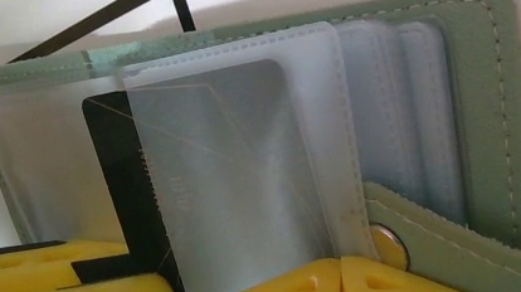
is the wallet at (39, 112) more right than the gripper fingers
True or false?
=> false
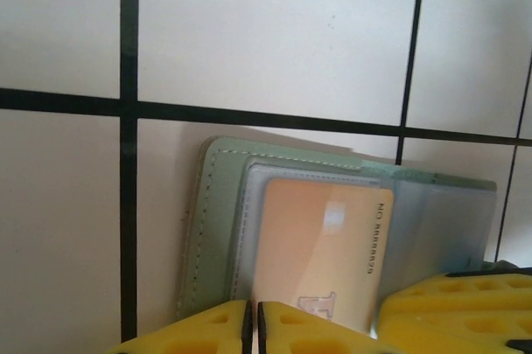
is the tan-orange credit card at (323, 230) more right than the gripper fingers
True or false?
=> true
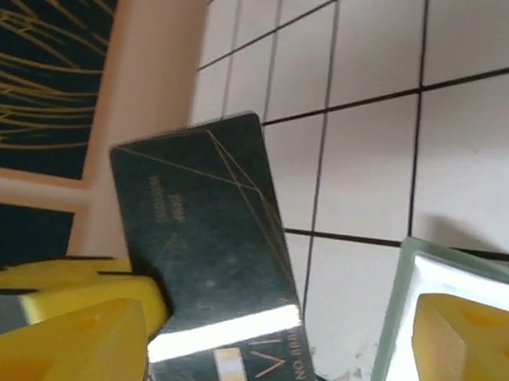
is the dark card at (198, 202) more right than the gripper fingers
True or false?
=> false
